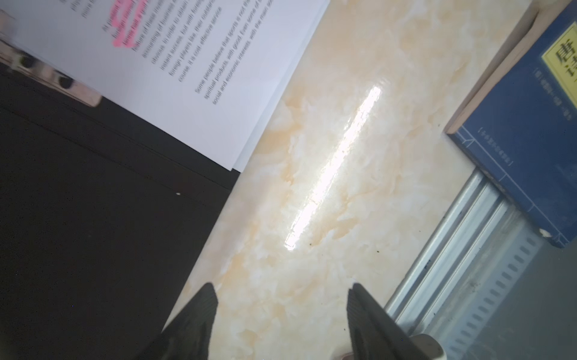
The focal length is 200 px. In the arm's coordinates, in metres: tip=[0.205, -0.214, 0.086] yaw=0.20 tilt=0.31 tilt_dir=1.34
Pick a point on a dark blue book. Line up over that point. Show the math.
Dark blue book: at (514, 129)
Where the gripper would land: (266, 223)
Gap right in the image ~ 0.218 m
Gap up in the image ~ 0.076 m
Image right, in the arm's axes = (cos(yaw), sin(yaw)) = (cos(0.20), sin(0.20)) = (0.980, 0.199)
Image up, in the arm's axes = (-sin(yaw), cos(yaw)) = (-0.199, 0.980)
Move = gap right * image right + gap up * image up = 0.218 * (0.980, 0.199) + 0.076 * (-0.199, 0.980) = (0.199, 0.118) m
Goal = tip + move = (0.205, -0.214) + (0.199, 0.118) = (0.404, -0.096) m
Distance to move = sqrt(0.199**2 + 0.118**2) = 0.231 m
Lined up before moving (within 0.02 m)? 0.231 >= 0.02, so no
